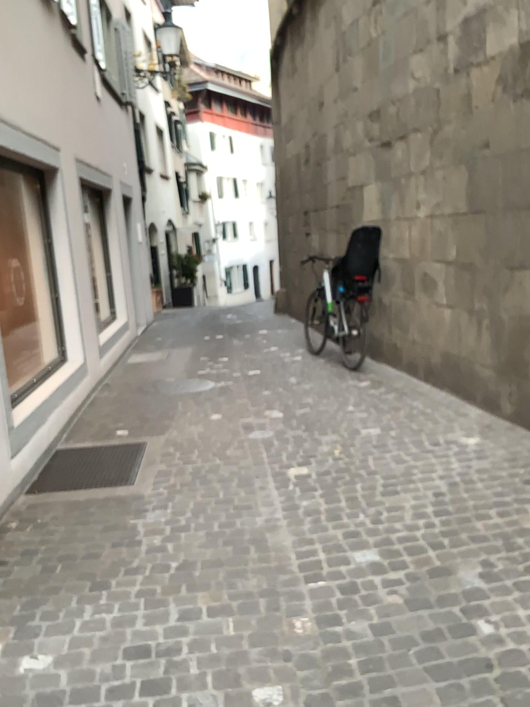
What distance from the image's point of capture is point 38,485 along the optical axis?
14.9 ft

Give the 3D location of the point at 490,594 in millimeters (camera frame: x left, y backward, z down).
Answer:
(-846, -2820, 902)

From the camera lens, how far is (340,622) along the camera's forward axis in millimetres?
2766

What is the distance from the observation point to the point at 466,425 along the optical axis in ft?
16.0

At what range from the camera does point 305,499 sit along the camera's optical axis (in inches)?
158

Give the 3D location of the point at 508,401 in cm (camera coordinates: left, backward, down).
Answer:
(-158, -491, 31)

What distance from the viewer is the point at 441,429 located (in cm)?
489

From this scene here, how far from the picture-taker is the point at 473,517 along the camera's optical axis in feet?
11.5

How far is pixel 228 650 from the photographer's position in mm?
2640

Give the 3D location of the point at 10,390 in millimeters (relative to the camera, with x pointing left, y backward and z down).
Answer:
(1551, -4590, 229)

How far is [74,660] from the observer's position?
262 cm

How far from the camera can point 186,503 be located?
13.4 ft

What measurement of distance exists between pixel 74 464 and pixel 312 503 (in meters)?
1.77

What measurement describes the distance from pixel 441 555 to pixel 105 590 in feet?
4.65
